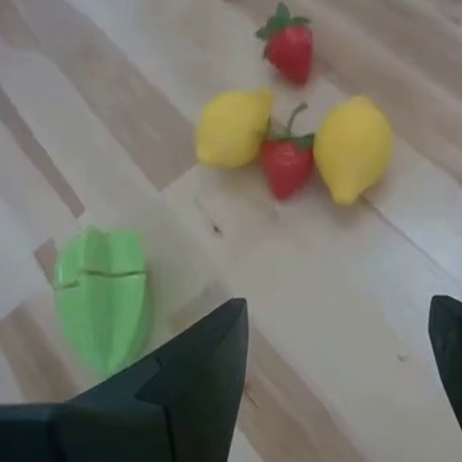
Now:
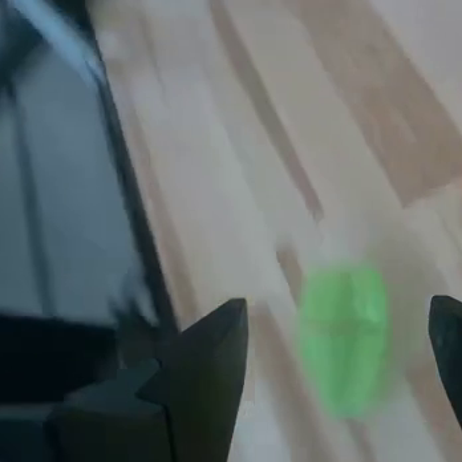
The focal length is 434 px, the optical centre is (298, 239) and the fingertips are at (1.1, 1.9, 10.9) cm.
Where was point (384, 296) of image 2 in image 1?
[143, 254]
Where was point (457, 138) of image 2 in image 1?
[190, 127]
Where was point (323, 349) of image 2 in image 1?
[80, 302]
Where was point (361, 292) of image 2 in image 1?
[119, 249]
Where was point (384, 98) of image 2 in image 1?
[132, 112]
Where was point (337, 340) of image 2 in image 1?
[95, 288]
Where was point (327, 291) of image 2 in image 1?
[78, 243]
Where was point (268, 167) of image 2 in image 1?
[23, 179]
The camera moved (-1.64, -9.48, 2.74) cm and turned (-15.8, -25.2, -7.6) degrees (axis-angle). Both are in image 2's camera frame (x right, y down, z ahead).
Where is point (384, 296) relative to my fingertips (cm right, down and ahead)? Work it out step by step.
Match in image 1: (143, 254)
Lens distortion: small
Corrected for the turn = (143, 254) rotated by (15.8, 25.2, 7.6) degrees = (347, 125)
Shift in y = 125 - 296 = -171 px
Pixels from centre = 125 - 239 = -114 px
Depth = (focal length * move down - pixels from centre * move ahead) / shift = (434 * (-9.48) - (-114) * 2.74) / (-171) = (-4114.32 - (-312.36)) / (-171) = -3801.96 / (-171) = 22.2 cm
Right of the camera = (x - centre x) * depth / focal length = (384 - 298) * 22.2 / 434 = 4.4 cm
Down from the camera = (y - centre y) * depth / focal length = (296 - 239) * 22.2 / 434 = 2.9 cm
From the fingertips = (right, down, depth) - fingertips = (4.4, 2.9, 22.2) - (1.1, 1.9, 10.9) = (3.3, 1.0, 11.3) cm
If I closed now, would that point be between the fingertips? no
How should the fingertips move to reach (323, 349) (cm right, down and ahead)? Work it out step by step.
Match in image 1: (80, 302)
Lens distortion: small
Corrected for the turn = (80, 302) rotated by (15.8, 25.2, 7.6) degrees = (289, 165)
Shift in y = 165 - 349 = -184 px
Pixels from centre = 165 - 239 = -74 px
Depth = (focal length * move down - pixels from centre * move ahead) / shift = (434 * (-9.48) - (-74) * 2.74) / (-184) = (-4114.32 - (-202.76)) / (-184) = -3911.56 / (-184) = 21.3 cm
Right of the camera = (x - centre x) * depth / focal length = (323 - 298) * 21.3 / 434 = 1.2 cm
Down from the camera = (y - centre y) * depth / focal length = (349 - 239) * 21.3 / 434 = 5.4 cm
From the fingertips = (right, down, depth) - fingertips = (1.2, 5.4, 21.3) - (1.1, 1.9, 10.9) = (0.1, 3.5, 10.4) cm
If I closed now, would that point be between the fingertips? no
